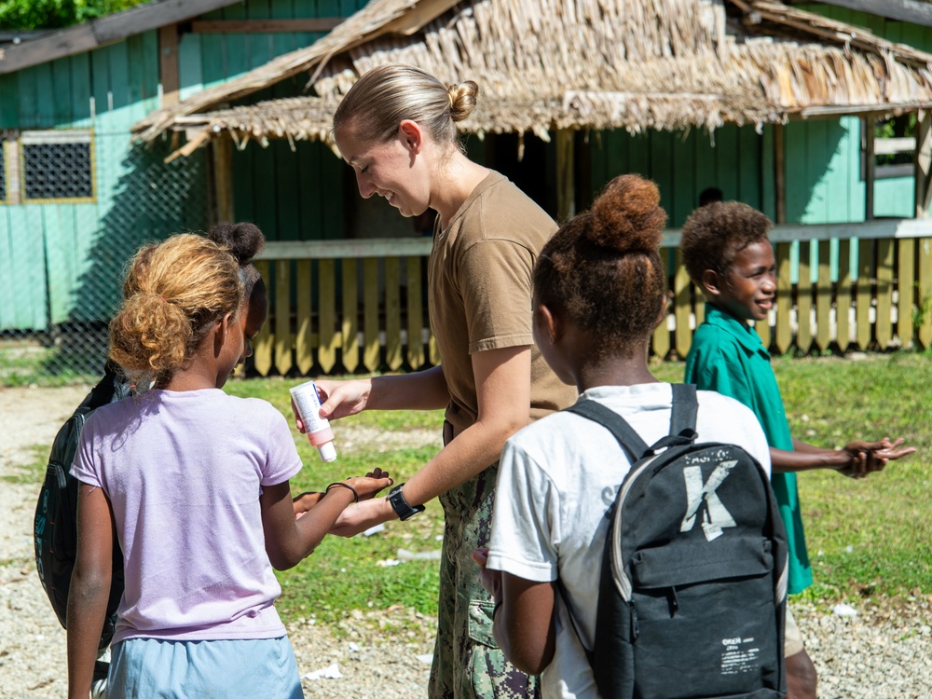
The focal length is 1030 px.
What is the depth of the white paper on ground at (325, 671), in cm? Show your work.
Endpoints: (302, 676), (342, 674)
Real span ≈ 16.6 cm
Span in pixels = √((342 - 302)² + (676 - 674)²) = 40 px
Distance = focal length · real span / span in pixels = 1030 · 16.6 / 40 = 427.4 cm
